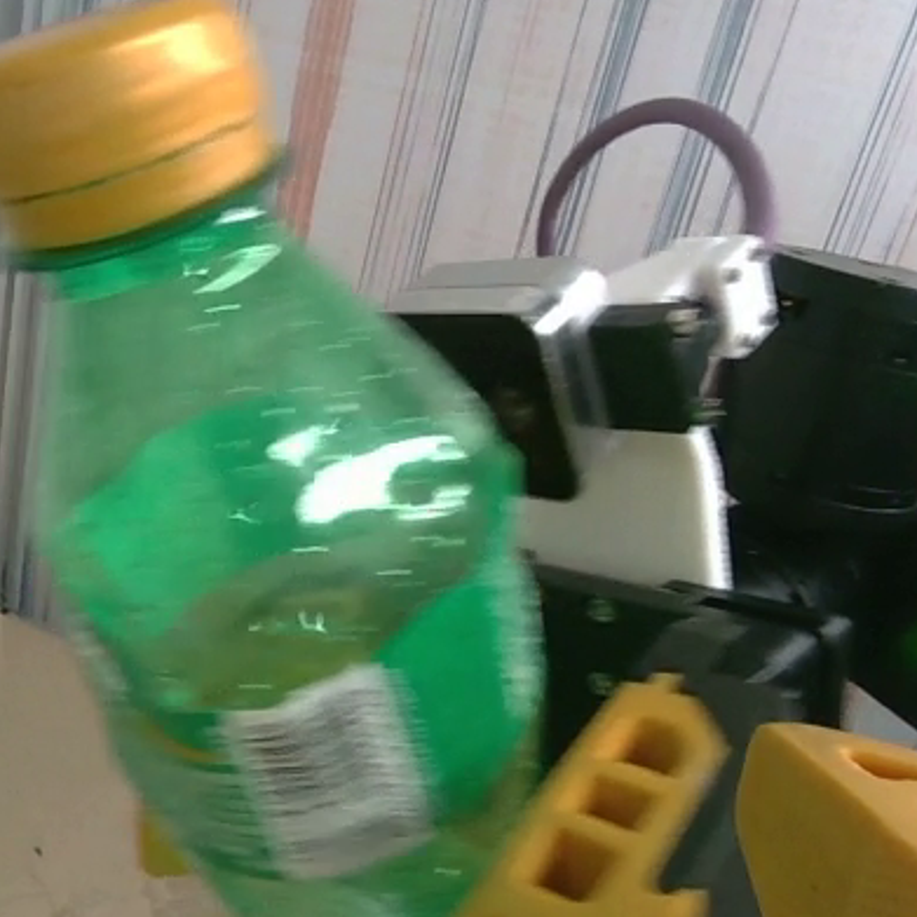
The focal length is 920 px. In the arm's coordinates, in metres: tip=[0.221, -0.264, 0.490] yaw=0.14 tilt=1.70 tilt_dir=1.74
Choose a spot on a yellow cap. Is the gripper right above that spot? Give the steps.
Yellow cap: at (104, 125)
Spot straight below the gripper: (350, 770)
Offset right in the picture ~ -0.034 m
Offset up in the picture ~ 0.010 m
Picture right, in the arm's axes = (cos(yaw), sin(yaw)) = (cos(0.14), sin(0.14)) = (0.990, 0.140)
Picture up, in the arm's axes = (-sin(yaw), cos(yaw)) = (-0.140, 0.990)
Move = offset right * picture right + offset up * picture up = -0.034 * (0.990, 0.140) + 0.010 * (-0.140, 0.990) = (-0.035, 0.005) m
New position = tip + move = (0.221, -0.264) + (-0.035, 0.005) = (0.186, -0.259) m
Length of the move = sqrt((-0.035)**2 + 0.005**2) = 0.035 m
Lined up (within 0.02 m)? 0.035 >= 0.02, so no
